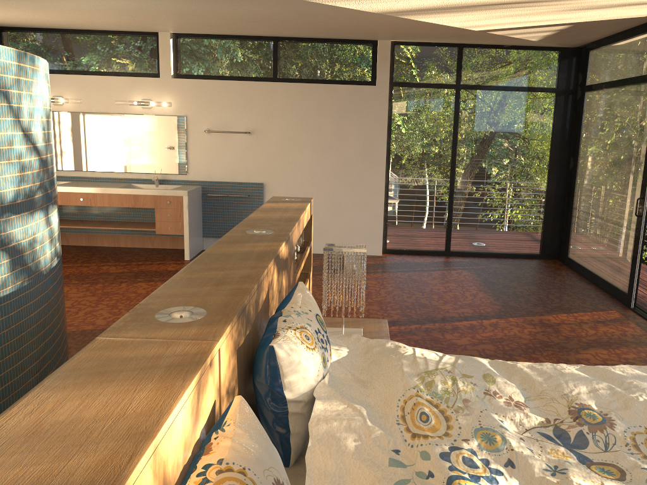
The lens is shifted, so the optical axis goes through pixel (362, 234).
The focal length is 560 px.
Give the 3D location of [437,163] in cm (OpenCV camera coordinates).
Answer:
(89, -84, 662)

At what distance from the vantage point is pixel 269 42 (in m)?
6.33

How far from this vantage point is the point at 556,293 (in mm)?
5400

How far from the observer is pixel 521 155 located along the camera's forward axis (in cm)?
661

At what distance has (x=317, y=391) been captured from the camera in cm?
176

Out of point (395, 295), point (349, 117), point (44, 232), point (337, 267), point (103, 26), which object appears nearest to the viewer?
point (44, 232)

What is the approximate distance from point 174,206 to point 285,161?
135cm

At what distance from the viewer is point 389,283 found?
18.1 ft

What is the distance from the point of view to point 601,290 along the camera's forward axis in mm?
5544

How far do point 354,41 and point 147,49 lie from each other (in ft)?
7.72

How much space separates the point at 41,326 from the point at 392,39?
4849mm

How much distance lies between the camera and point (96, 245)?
6666 millimetres

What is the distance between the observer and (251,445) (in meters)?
1.24

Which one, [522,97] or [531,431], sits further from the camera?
[522,97]

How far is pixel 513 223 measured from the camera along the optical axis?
266 inches

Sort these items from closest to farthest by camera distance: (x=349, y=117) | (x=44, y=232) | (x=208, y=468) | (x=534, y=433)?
(x=208, y=468) < (x=534, y=433) < (x=44, y=232) < (x=349, y=117)

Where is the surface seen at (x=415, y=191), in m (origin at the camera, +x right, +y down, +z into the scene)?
(0.63, -0.51, 6.68)

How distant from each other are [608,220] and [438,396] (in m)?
4.34

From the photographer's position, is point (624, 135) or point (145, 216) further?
point (145, 216)

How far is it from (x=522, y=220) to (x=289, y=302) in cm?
518

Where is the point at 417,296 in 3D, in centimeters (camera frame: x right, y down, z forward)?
(51, 57, 514)

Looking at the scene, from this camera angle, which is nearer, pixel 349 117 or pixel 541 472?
pixel 541 472

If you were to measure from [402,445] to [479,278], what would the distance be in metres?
4.39
